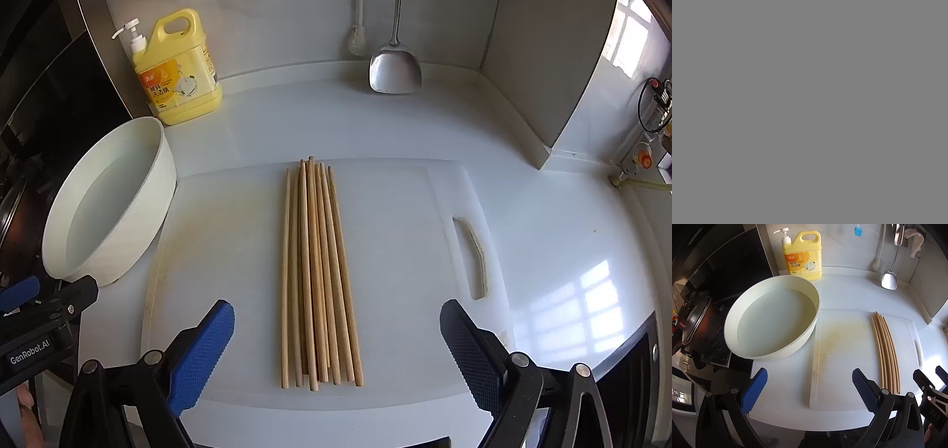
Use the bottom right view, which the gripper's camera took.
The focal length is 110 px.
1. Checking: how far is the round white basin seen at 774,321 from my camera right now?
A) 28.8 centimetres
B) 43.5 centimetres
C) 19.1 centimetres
A)
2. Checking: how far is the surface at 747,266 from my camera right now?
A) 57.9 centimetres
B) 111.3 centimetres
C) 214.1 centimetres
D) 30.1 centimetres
D)
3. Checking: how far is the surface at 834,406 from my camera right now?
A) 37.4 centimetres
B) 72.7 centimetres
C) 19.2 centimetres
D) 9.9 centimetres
C)
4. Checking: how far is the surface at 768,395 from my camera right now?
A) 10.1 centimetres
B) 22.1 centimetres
B)
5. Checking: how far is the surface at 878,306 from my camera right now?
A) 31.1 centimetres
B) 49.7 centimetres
A)
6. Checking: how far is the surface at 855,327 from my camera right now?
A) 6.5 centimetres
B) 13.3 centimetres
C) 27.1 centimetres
C)
